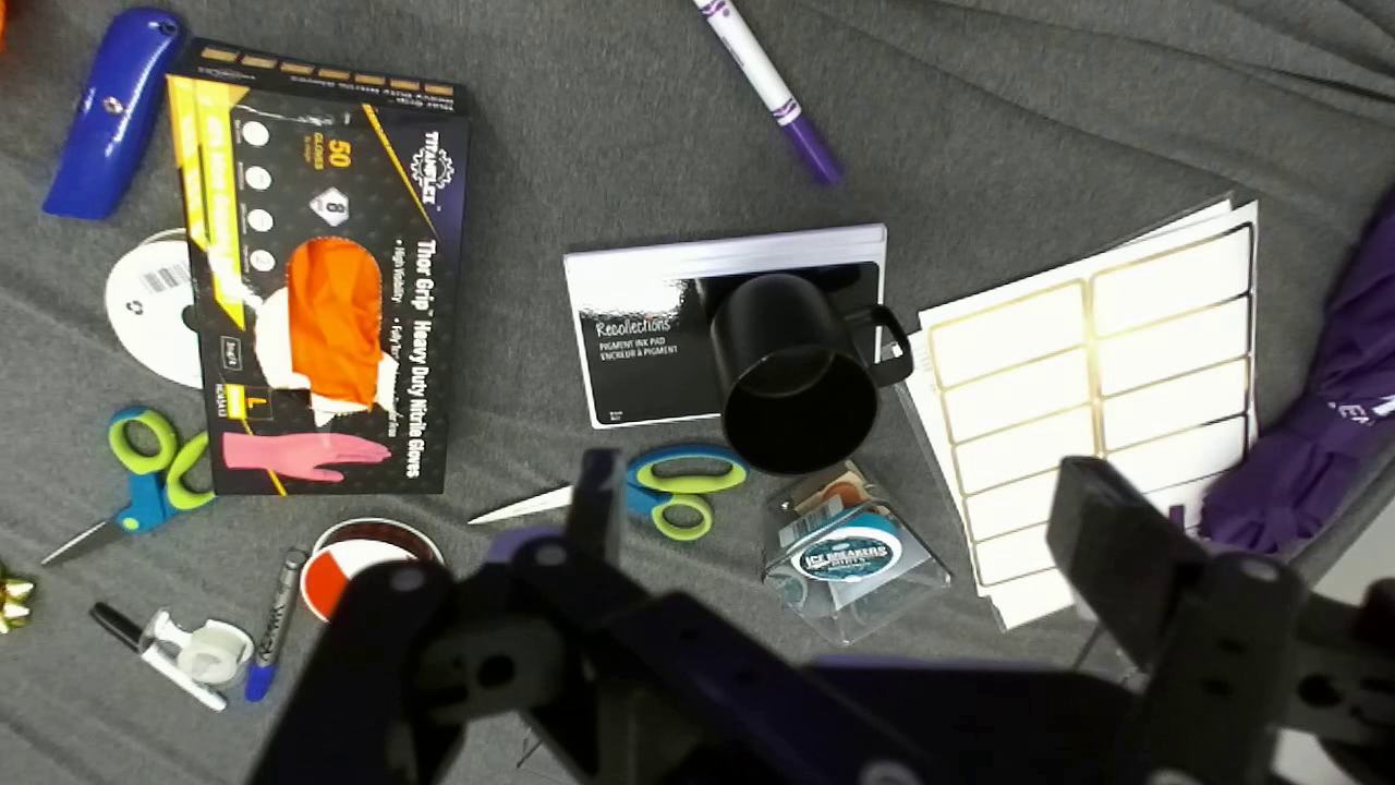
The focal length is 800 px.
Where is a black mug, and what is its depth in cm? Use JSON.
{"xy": [797, 377], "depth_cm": 48.7}
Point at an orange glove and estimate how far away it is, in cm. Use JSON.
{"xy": [331, 270], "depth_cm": 40.7}
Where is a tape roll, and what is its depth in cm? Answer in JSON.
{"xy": [147, 281], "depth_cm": 46.2}
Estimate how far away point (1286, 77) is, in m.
0.46
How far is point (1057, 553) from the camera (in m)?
0.16
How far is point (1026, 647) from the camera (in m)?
0.70
